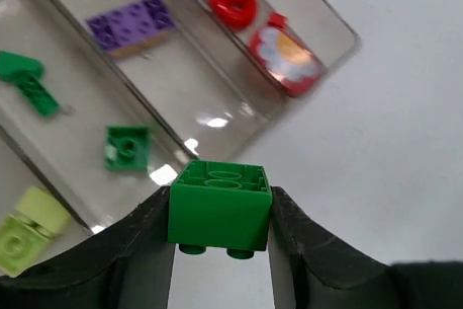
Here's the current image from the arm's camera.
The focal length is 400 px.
Turn the photo upside down with a half-turn. Is the lego seen at (x=127, y=143) then to the right or left of the green brick seen at (x=8, y=65)?
Answer:
left
If a marble started at the lego seen at (x=127, y=143) and rolled straight toward the right edge of the photo, would it cross the photo's centre line?
Answer:
yes
Splitting the image down the middle, would the right piece hold less or more of the green brick seen at (x=8, y=65) than the left piece?
Answer:
less
